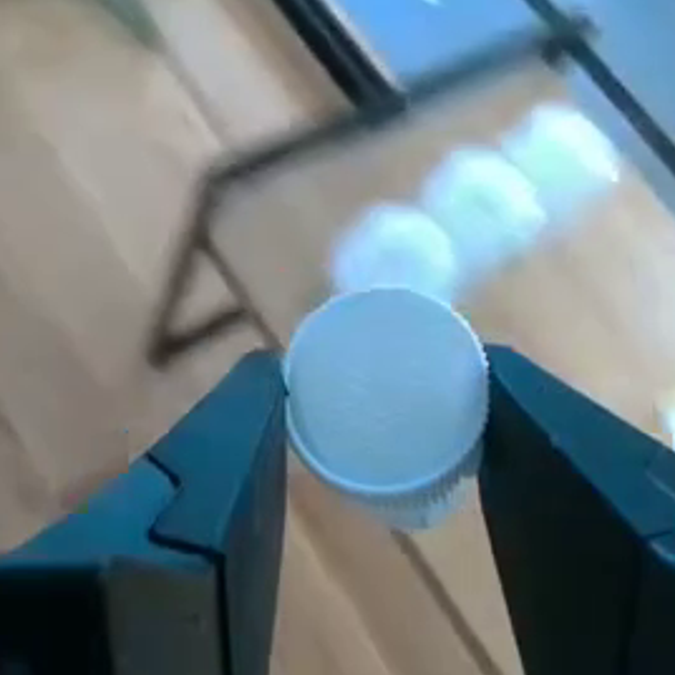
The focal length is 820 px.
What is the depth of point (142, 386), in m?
0.42
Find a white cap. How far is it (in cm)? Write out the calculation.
Position in the image: (384, 394)
Edges: (329, 486), (449, 305)
Size in the image = √((449 − 329)² + (486 − 305)²) = 217 px
Actual size ≈ 2.7 cm
Depth = focal length × actual size ÷ size in the image = 820 × 2.7 ÷ 217 = 10.2 cm
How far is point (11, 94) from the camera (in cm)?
46.9
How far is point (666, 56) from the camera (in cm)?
206.5
